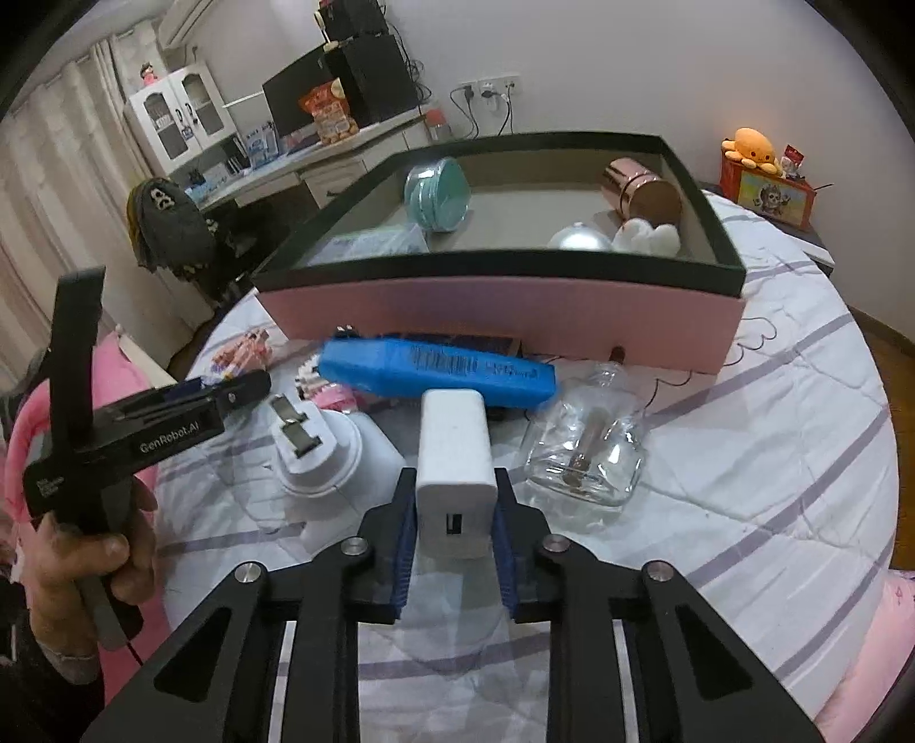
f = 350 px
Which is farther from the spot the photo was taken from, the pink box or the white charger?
The pink box

